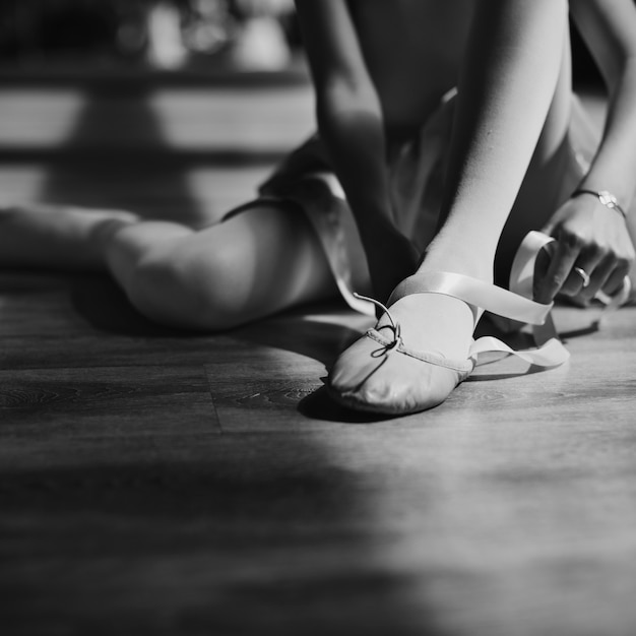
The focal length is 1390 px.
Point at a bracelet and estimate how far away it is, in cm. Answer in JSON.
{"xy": [602, 199], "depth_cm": 130.7}
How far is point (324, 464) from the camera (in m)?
1.064
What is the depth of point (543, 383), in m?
1.243
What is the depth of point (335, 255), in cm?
146.5
